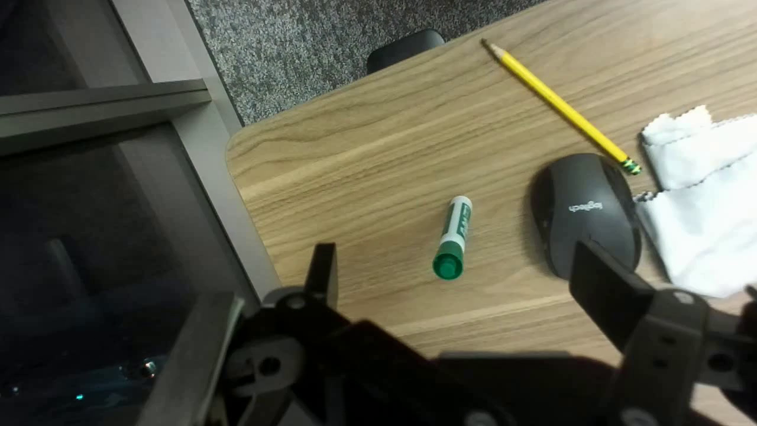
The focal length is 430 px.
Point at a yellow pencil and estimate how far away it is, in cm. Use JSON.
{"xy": [562, 106], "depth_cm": 30.8}
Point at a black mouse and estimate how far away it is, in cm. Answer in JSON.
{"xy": [585, 213], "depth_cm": 29.9}
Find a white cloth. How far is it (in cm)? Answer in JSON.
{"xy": [704, 218], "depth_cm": 30.8}
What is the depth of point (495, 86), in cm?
32.0
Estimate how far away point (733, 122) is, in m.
0.291
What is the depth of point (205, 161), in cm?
123.4
